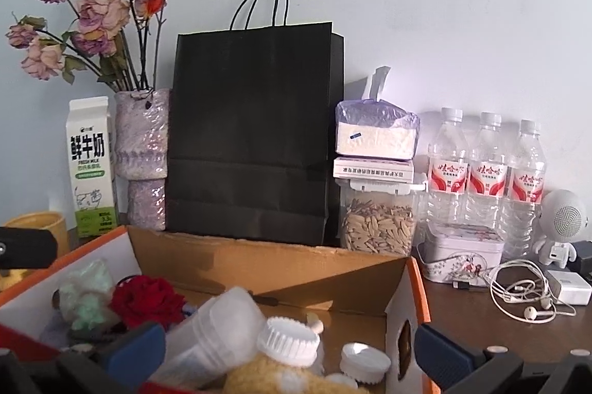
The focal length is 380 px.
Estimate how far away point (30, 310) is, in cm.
27.4
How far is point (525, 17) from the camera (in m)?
0.44
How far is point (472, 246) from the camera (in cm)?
45.4
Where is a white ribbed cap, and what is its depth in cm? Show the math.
Position in the image: (285, 340)
Edge pixels: (262, 328), (316, 355)
Size in the image = √((316 - 262)² + (355 - 328)²) = 60 px
True size ≈ 3.8 cm
Distance = focal length · true size / size in the image = 380 · 3.8 / 60 = 24.1 cm
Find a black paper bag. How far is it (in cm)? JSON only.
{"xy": [254, 96], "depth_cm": 51.0}
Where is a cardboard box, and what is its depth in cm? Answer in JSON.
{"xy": [368, 299], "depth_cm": 38.9}
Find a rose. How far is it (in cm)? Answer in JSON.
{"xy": [46, 59], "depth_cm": 46.5}
